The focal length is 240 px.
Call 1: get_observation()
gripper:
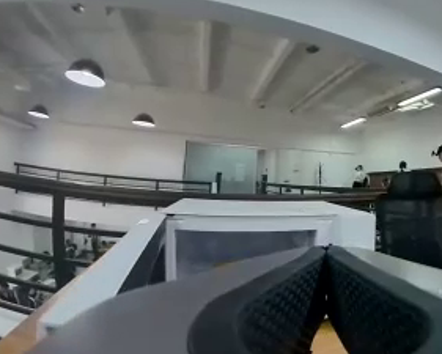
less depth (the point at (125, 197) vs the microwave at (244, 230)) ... The microwave at (244, 230)
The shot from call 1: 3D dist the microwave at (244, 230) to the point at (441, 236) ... 1.31 m
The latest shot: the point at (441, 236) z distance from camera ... 0.98 m
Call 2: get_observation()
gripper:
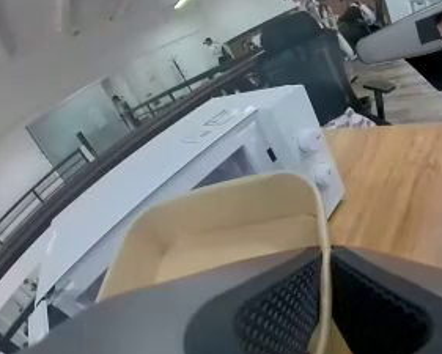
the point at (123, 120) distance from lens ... 5.49 m
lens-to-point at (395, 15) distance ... 2.98 m
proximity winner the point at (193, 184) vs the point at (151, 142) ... The point at (193, 184)
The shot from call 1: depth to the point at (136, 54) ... 4.75 m
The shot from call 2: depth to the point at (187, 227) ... 0.19 m
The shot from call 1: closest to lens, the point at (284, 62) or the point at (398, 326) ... The point at (398, 326)
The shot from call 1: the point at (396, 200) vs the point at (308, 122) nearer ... The point at (396, 200)
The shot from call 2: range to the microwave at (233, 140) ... 0.33 m
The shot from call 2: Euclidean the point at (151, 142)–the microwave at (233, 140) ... 0.23 m
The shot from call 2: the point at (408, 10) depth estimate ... 2.73 m
